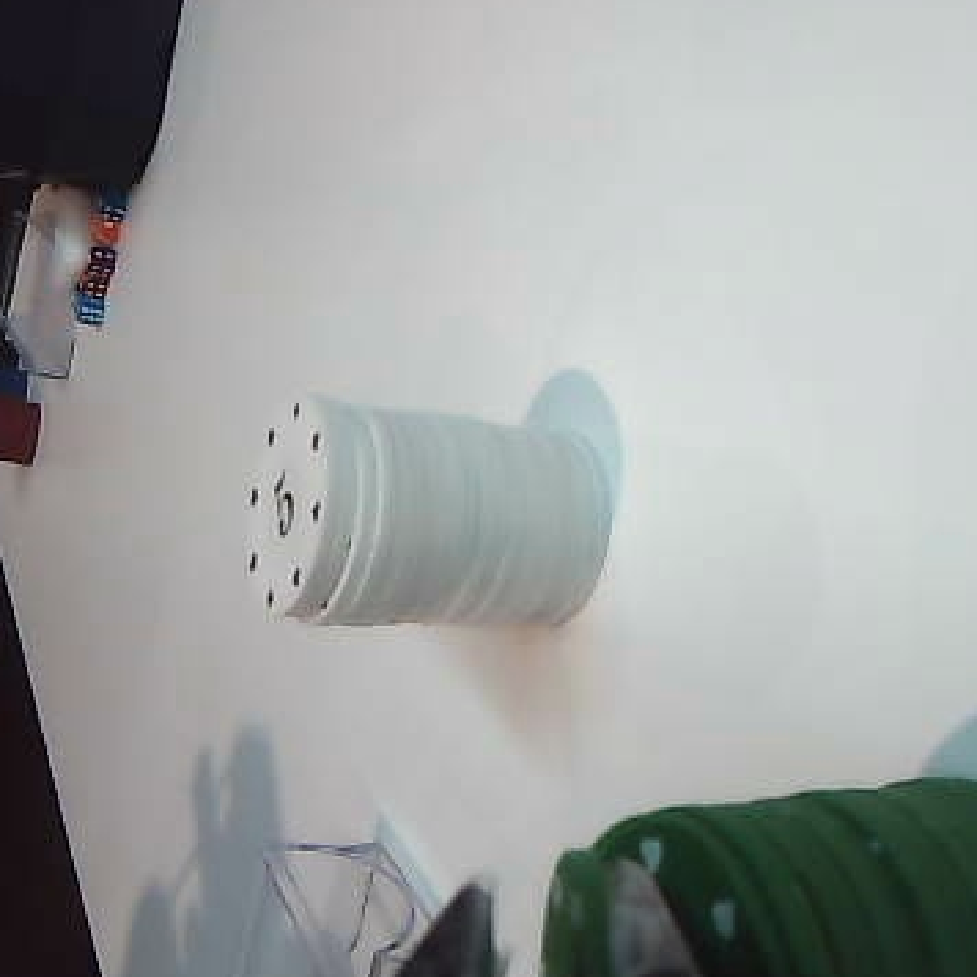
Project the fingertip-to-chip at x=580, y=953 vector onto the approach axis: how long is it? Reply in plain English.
0.016 metres forward.

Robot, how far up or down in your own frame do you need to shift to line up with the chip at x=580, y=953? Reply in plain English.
I'd say 0.031 metres down.

